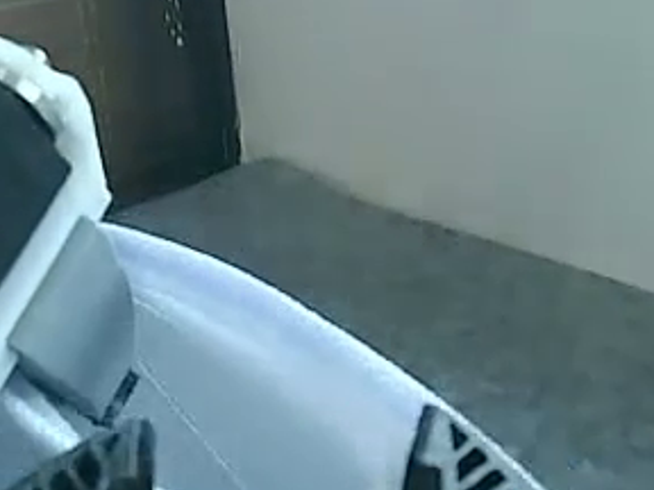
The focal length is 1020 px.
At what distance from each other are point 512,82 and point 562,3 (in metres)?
0.060

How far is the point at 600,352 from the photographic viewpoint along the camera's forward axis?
1.744 feet

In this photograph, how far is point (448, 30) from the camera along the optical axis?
0.637 metres

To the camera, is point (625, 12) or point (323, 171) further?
point (323, 171)

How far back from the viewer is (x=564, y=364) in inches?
20.67

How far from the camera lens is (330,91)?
0.739 m

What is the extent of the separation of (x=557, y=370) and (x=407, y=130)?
0.765 feet

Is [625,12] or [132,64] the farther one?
[132,64]

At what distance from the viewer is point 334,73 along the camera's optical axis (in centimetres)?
72.7

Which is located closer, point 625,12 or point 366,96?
point 625,12

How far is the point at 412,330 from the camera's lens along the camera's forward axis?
0.560 meters

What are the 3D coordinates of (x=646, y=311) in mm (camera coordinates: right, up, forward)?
(168, -36, 563)

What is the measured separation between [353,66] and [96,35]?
19.1cm

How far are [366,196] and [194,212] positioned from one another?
0.419ft

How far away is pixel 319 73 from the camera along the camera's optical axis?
2.426 feet

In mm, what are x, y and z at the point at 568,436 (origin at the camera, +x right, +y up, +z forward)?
(108, -87, 474)

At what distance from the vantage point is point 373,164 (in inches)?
28.90

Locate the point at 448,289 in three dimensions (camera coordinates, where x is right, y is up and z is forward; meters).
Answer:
(0.070, -0.026, 0.599)

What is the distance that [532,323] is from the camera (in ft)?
1.837

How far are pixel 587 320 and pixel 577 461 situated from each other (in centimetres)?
11.9

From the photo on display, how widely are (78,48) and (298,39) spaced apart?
0.161 meters
